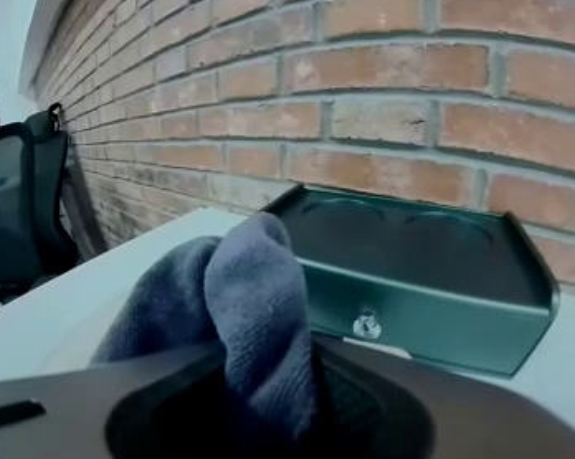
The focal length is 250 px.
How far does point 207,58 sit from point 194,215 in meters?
0.278

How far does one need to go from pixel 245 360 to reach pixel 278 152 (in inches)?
12.02

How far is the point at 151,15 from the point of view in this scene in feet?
1.175

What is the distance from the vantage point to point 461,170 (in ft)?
0.744

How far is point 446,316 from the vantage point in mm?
147

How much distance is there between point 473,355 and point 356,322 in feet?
0.298

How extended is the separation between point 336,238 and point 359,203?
0.081m

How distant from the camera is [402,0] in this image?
18.1 centimetres

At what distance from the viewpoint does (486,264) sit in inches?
6.42

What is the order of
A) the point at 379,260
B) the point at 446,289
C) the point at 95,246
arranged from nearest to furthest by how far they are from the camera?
the point at 446,289, the point at 379,260, the point at 95,246

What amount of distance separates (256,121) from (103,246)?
1.405 meters

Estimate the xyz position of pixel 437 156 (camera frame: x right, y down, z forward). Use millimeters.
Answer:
(158, -75, 235)

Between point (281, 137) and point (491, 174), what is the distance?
0.256 metres

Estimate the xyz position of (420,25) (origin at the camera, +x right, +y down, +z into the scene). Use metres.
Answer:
(0.134, -0.198, 0.185)

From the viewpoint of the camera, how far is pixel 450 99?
204 millimetres

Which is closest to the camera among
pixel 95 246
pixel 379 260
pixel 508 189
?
pixel 379 260

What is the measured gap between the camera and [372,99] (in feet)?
0.807

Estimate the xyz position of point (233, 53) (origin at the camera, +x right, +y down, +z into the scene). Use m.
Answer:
(-0.077, -0.256, 0.308)

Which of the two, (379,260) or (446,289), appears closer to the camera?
(446,289)

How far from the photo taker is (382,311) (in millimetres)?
172

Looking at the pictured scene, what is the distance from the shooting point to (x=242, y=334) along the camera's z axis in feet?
0.261

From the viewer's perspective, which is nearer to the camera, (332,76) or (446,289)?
(446,289)

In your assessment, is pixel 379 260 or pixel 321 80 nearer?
pixel 379 260
